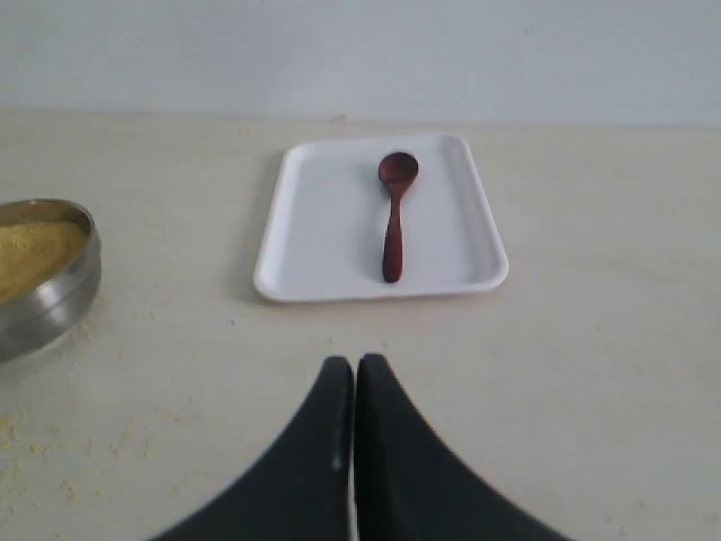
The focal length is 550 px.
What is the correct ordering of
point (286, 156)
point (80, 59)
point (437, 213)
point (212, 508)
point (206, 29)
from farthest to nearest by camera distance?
point (80, 59) > point (206, 29) > point (286, 156) > point (437, 213) > point (212, 508)

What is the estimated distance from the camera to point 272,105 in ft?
2.264

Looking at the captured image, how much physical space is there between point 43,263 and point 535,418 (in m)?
0.358

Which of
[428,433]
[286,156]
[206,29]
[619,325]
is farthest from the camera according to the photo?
[206,29]

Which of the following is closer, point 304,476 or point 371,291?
point 304,476

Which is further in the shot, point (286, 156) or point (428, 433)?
point (286, 156)

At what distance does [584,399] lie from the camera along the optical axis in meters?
0.333

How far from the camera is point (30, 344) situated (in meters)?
0.367

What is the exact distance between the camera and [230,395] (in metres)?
0.357

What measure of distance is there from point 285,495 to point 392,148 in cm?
56.1

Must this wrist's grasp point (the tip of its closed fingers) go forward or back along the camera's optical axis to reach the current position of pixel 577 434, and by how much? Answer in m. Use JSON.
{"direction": "forward", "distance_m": 0.195}

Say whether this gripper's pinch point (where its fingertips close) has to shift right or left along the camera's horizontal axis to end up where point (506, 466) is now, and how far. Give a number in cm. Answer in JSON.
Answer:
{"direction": "right", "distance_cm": 8.1}

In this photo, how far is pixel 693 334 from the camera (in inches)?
14.49

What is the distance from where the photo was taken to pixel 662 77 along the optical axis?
1.854 feet

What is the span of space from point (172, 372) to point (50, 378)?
85mm

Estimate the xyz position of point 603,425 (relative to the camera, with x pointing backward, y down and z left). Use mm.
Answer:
(-319, 101, -139)

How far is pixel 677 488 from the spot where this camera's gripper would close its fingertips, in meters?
0.250

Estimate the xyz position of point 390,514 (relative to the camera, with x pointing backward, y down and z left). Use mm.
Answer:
(-65, 31, -4)

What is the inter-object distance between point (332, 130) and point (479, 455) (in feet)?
1.478

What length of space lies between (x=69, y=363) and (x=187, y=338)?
81 millimetres

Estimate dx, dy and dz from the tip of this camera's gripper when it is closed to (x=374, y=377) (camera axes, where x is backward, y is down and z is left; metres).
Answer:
(0.016, -0.007, -0.004)

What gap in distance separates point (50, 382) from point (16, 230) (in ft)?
0.459

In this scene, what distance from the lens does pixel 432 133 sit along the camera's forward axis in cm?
61.2

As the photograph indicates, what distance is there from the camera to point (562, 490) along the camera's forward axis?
28.9 cm

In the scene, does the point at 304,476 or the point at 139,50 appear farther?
the point at 139,50

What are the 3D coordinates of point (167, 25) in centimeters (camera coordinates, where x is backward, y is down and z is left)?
(-65.6, -26.0, 22.4)

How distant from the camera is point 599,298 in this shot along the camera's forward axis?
40.2cm
